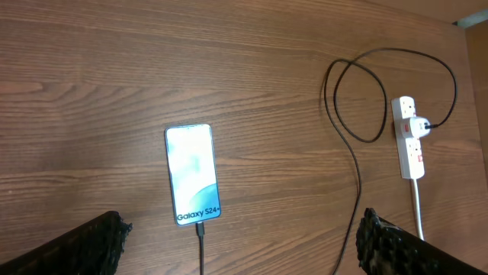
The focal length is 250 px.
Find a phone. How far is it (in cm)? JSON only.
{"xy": [188, 138], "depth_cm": 40.9}
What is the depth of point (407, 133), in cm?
59.1
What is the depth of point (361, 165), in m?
0.572
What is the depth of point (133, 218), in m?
0.372
